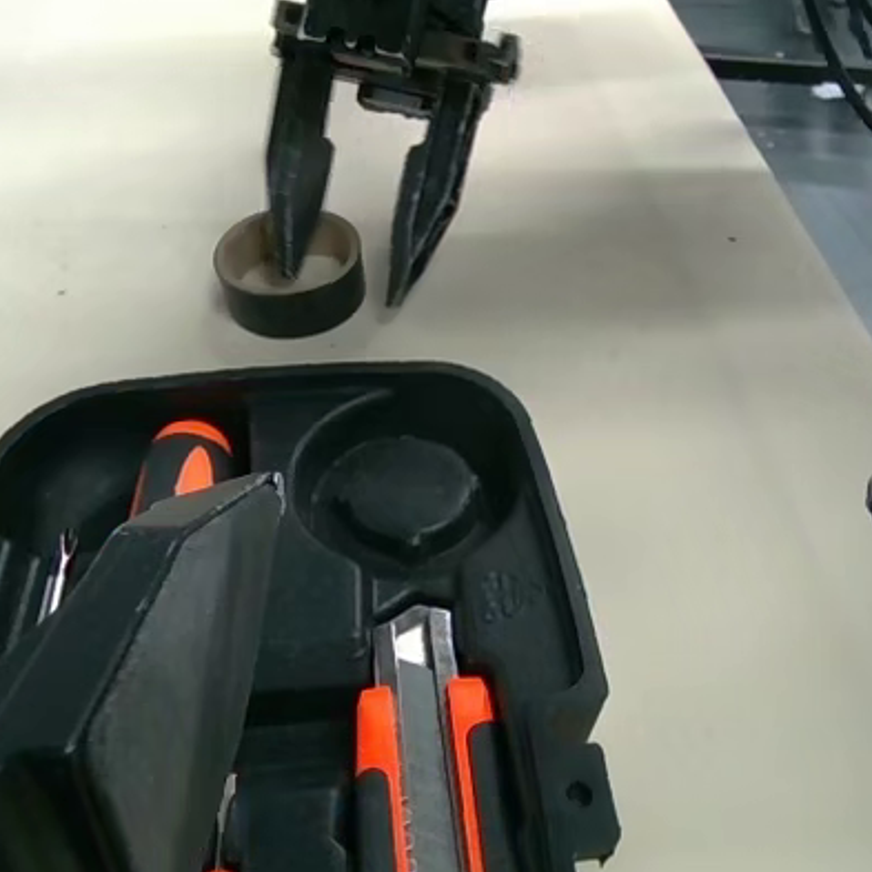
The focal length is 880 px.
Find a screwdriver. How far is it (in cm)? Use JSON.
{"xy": [422, 711], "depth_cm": 18.2}
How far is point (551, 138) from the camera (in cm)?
37.2
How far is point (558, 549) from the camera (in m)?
0.200
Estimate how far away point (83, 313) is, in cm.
29.5
